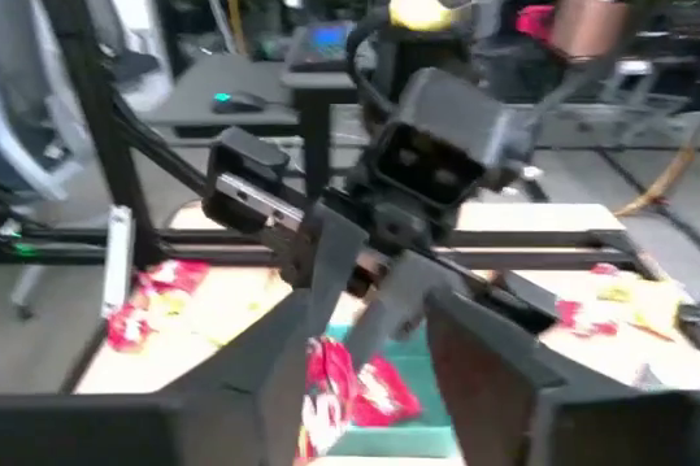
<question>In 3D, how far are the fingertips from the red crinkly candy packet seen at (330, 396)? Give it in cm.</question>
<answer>Approx. 5.6 centimetres</answer>
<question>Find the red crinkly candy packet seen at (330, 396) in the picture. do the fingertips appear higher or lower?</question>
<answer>Higher</answer>
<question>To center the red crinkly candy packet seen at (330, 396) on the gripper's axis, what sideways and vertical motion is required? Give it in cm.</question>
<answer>1.2 centimetres to the left; 5.0 centimetres down</answer>
